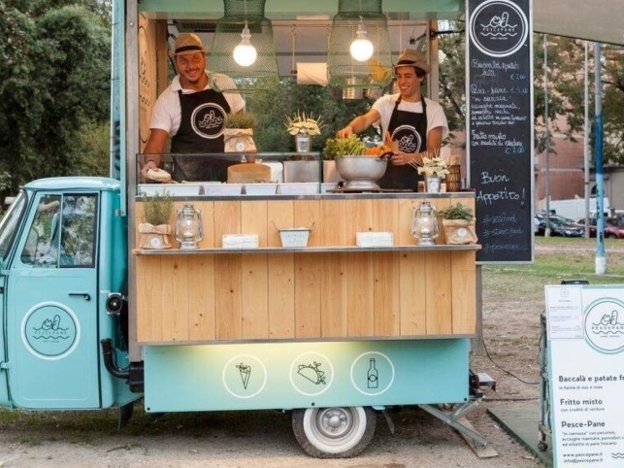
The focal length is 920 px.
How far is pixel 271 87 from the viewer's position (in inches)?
314

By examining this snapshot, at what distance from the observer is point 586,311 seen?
5.64 m

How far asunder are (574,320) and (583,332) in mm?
94

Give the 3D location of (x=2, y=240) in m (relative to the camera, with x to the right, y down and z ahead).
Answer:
(-2.05, 0.04, 6.11)

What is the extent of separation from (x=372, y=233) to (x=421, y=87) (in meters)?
2.85

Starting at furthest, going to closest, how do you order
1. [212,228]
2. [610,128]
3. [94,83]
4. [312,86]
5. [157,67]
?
[610,128], [94,83], [312,86], [157,67], [212,228]

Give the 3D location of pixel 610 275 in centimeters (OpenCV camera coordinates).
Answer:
(622, 86, 1923)

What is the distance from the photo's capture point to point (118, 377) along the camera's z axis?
5995mm

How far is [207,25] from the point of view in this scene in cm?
829

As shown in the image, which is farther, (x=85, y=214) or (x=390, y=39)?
(x=390, y=39)

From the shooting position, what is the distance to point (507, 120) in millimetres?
6756

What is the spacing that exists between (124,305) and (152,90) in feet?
7.86

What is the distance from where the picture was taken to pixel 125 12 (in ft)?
20.0

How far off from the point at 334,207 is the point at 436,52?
10.3 feet

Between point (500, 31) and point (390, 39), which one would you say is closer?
point (500, 31)

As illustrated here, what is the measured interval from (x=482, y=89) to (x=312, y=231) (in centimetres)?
186

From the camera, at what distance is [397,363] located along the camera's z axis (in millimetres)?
6006

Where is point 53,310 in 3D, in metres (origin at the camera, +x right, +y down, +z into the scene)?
(-1.67, 0.49, 5.97)

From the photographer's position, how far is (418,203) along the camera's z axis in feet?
19.2

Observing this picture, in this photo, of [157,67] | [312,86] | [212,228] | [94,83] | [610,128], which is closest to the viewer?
[212,228]

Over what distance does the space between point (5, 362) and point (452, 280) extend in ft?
9.64

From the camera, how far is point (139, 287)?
5.77m

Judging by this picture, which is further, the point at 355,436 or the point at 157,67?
the point at 157,67
